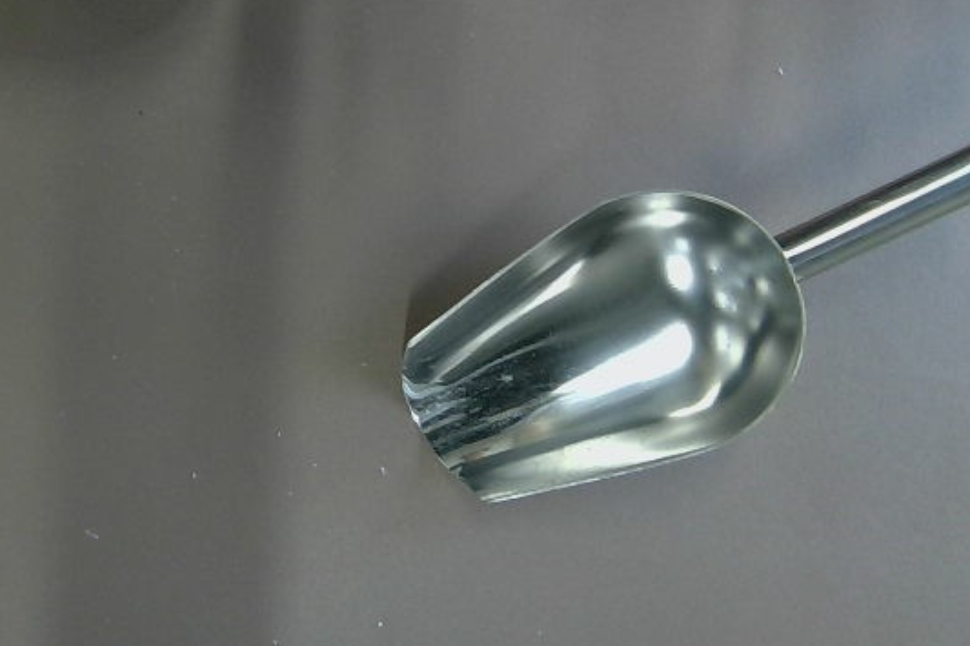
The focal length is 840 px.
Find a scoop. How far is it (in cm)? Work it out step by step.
Pixel: (601, 344)
Edges: (683, 194), (745, 428)
Size in pixels = √((745 − 683)² + (428 − 194)²) = 242 px
Physical size ≈ 8.9 cm
Distance = focal length × physical size / size in pixels = 840 × 8.9 / 242 = 30.9 cm
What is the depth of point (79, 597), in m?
0.336
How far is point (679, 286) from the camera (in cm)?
30.7
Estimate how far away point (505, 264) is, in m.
0.336
